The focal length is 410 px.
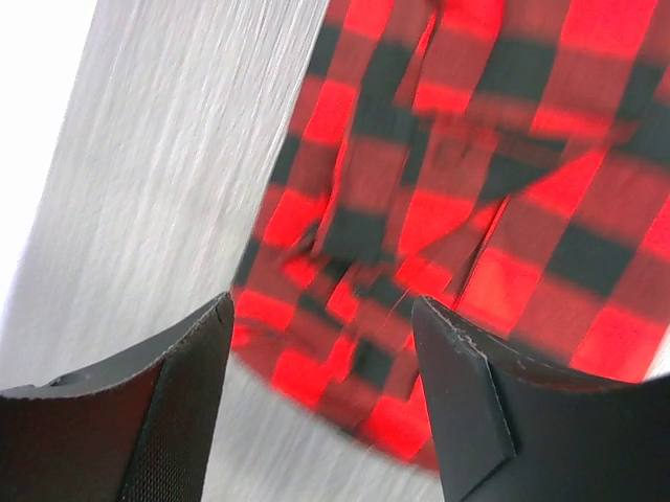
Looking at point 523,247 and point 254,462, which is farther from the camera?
point 254,462

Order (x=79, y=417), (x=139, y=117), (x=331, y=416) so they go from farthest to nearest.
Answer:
(x=139, y=117) > (x=331, y=416) > (x=79, y=417)

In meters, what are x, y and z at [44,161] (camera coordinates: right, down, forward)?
(-0.264, -0.083, 0.368)

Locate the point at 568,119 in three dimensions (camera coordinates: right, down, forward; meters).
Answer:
(0.133, -0.077, 0.233)

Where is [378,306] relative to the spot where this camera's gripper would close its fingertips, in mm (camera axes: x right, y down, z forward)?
(31, 17, 121)

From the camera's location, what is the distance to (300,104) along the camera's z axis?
0.29m

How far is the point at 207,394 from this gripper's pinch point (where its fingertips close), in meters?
0.05

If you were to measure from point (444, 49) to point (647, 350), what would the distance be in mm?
217

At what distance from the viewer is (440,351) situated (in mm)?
116

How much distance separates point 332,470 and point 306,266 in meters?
0.15

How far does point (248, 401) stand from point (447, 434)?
24.0cm

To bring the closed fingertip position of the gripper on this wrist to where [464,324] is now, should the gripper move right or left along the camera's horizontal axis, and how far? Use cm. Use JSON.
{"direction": "right", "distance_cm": 3.9}

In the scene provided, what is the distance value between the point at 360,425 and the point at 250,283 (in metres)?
0.13

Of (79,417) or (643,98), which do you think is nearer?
(79,417)

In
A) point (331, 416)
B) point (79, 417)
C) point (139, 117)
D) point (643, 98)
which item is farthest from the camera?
point (139, 117)

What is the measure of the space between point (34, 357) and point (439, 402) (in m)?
0.42

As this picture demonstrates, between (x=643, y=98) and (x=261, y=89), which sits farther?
(x=261, y=89)

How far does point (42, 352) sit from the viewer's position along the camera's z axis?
382mm

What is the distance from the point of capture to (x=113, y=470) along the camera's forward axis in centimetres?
6.6

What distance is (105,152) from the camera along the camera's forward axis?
35.1 centimetres

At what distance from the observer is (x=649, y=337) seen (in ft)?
0.78

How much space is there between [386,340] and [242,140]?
0.18 m

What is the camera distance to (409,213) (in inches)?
9.67

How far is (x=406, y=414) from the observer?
10.87 inches

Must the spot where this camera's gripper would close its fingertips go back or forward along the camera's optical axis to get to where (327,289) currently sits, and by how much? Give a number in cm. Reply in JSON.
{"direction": "forward", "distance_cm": 13.1}

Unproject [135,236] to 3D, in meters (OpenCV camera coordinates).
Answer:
(-0.169, -0.014, 0.345)

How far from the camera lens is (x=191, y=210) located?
12.89 inches
